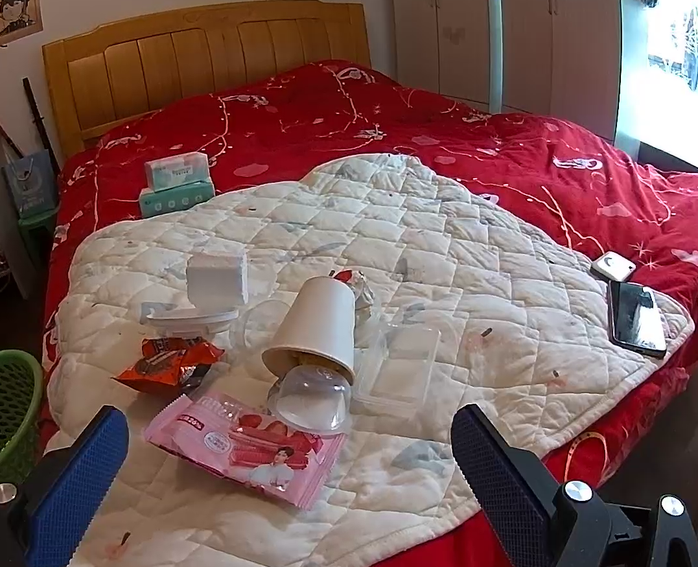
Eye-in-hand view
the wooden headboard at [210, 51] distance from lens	164 centimeters
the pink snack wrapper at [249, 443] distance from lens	26 centimeters
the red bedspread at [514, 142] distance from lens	116 centimeters
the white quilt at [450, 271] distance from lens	51 centimeters
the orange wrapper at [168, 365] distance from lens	31 centimeters
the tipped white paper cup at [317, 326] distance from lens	32 centimeters
